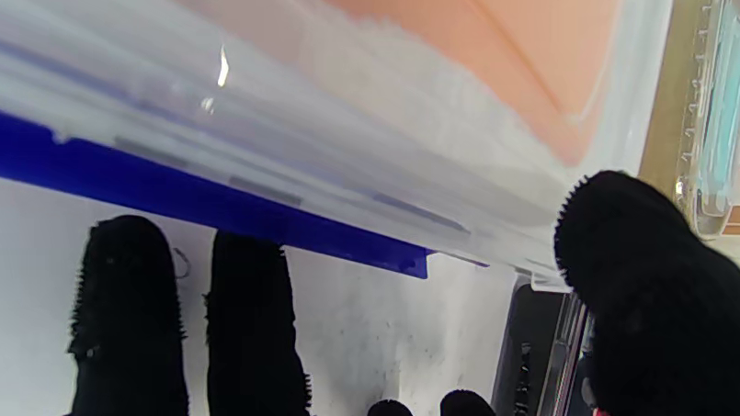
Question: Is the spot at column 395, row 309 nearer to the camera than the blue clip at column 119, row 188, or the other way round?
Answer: the blue clip at column 119, row 188

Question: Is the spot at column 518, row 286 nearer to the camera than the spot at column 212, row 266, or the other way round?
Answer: the spot at column 212, row 266

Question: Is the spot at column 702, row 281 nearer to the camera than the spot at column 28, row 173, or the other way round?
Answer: the spot at column 702, row 281

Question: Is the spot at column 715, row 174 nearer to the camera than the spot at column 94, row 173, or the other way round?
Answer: the spot at column 94, row 173

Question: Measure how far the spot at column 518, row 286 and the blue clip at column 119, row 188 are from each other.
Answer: 186mm

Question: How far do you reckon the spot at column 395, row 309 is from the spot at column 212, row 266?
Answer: 78mm

